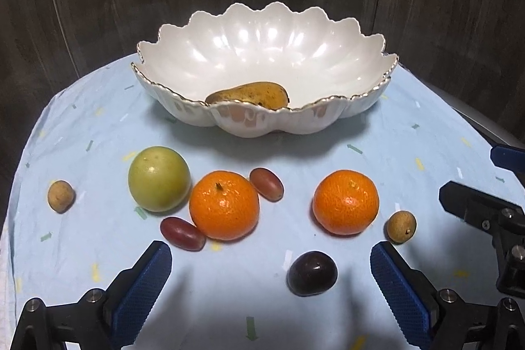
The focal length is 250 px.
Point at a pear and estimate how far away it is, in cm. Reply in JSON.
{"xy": [251, 95], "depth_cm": 19.4}
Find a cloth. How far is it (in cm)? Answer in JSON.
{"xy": [232, 336], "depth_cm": 12.3}
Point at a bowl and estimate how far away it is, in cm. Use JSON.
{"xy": [269, 42], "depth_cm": 33.4}
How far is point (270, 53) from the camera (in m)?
0.331
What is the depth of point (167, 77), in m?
0.252
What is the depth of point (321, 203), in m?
0.156
